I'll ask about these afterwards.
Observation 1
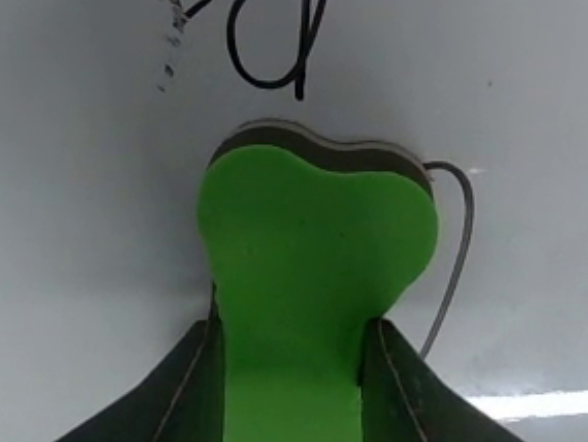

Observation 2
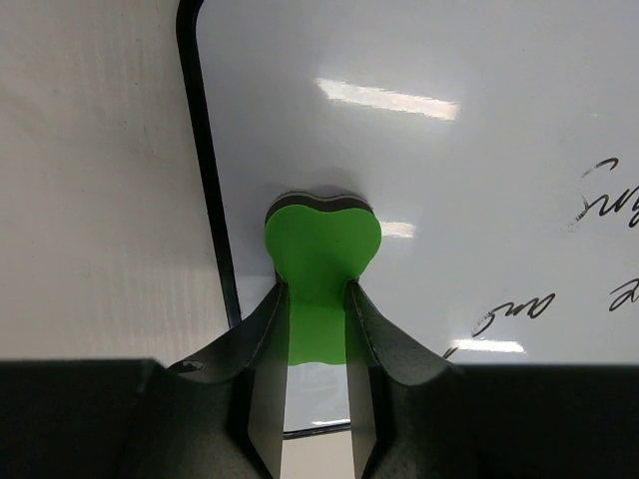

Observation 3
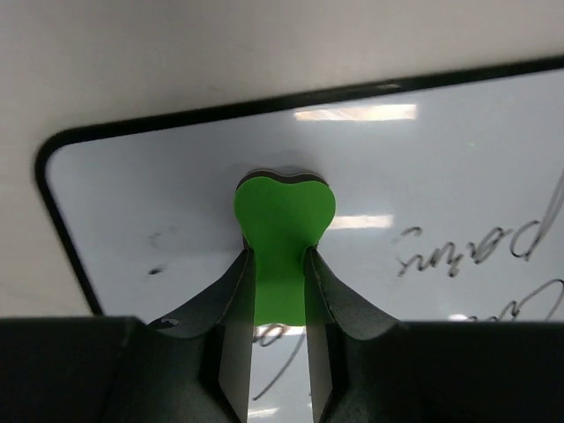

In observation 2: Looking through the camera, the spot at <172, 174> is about 137 mm away.
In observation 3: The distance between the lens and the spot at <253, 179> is 134 mm.
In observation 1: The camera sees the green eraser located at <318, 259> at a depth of 143 mm.
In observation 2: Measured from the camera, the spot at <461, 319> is 185 mm away.
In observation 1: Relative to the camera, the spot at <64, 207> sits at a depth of 157 mm.
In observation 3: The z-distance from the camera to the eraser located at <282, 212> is 139 mm.
